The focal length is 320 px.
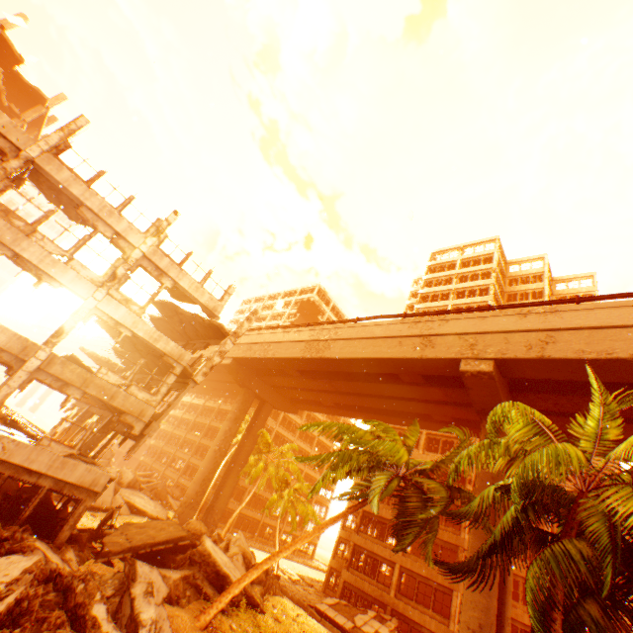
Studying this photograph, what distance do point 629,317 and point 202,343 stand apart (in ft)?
72.6

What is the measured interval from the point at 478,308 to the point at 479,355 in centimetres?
335

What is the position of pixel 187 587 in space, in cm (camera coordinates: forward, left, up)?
(1387, 566, -1190)

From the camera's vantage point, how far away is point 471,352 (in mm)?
17375

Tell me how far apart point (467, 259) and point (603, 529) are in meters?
45.1

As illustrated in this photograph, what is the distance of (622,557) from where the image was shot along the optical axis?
7.80 m

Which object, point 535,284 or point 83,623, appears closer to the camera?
point 83,623

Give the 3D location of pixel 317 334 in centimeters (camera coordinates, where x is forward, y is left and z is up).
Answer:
(2592, -12, -150)

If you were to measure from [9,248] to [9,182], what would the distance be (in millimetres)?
2520

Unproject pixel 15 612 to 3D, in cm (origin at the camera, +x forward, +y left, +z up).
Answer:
(739, 704, -692)

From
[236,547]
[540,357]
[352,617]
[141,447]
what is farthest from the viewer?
[141,447]

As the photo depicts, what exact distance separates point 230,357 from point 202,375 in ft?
52.3

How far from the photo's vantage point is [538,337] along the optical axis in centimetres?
1565

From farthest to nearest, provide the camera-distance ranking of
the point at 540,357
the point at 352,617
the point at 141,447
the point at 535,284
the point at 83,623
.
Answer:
the point at 141,447, the point at 535,284, the point at 352,617, the point at 540,357, the point at 83,623

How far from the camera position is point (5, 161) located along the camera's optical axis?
11.8 meters

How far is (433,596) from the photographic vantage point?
25312 millimetres

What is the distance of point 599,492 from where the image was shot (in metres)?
8.08

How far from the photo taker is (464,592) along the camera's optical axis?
14258mm

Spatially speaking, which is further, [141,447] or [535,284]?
[141,447]

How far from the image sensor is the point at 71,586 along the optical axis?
338 inches

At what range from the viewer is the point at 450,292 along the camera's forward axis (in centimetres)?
4469

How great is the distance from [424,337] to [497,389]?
4784mm

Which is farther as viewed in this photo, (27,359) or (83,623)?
(27,359)
